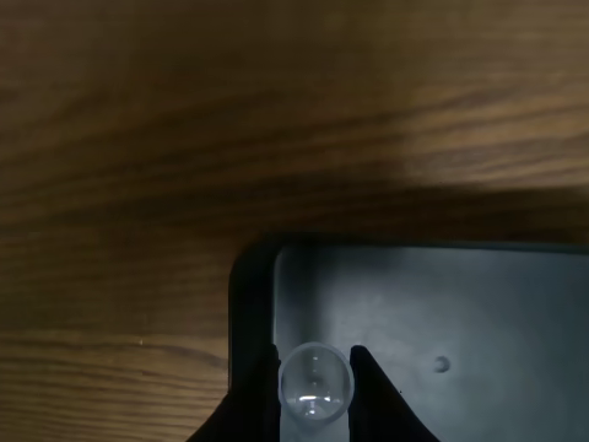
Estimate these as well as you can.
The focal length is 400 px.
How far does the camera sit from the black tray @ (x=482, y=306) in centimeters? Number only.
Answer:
18.6
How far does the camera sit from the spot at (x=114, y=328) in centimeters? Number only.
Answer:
20.7
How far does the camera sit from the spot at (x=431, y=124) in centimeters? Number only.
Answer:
18.5
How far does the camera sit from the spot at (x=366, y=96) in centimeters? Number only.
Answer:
18.7
